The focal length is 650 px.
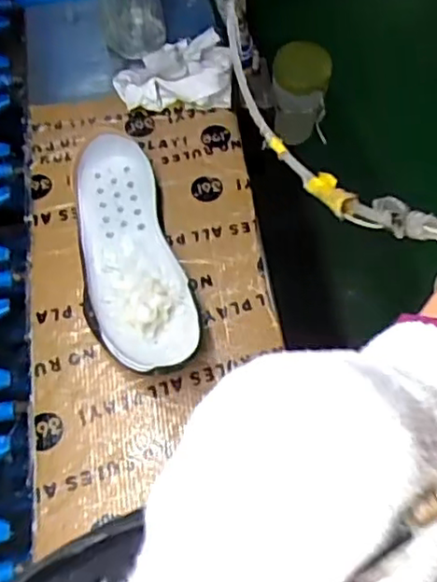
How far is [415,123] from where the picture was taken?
191.9 centimetres

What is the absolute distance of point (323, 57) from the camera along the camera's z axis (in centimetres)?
82.5

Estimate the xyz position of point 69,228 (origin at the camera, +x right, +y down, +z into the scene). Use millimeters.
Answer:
(-154, -65, 685)

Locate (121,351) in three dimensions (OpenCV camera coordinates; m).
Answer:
(-0.085, 0.053, 0.587)

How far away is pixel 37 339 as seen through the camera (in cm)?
63.0

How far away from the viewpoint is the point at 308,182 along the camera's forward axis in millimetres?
466

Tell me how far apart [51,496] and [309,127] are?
57.2cm

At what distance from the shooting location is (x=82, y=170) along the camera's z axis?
2.229 ft

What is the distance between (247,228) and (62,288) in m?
0.197

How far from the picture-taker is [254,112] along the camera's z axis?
21.14 inches

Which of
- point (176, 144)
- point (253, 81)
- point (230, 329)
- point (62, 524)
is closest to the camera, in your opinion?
point (62, 524)

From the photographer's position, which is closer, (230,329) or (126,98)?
(230,329)

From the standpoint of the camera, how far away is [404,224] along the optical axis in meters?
0.357

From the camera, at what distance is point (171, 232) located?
67.5cm

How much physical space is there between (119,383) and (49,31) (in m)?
0.481

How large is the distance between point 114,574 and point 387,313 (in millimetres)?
1208

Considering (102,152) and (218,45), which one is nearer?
(102,152)

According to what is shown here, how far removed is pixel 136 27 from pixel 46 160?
0.710ft

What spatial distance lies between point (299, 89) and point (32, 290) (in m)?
0.427

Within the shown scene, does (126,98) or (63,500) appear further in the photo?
(126,98)

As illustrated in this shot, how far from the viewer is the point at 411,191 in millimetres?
2003

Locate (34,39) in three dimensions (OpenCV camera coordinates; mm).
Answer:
(-230, -314, 810)

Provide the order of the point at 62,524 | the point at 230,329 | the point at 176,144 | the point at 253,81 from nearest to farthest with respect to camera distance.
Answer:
the point at 62,524, the point at 230,329, the point at 176,144, the point at 253,81
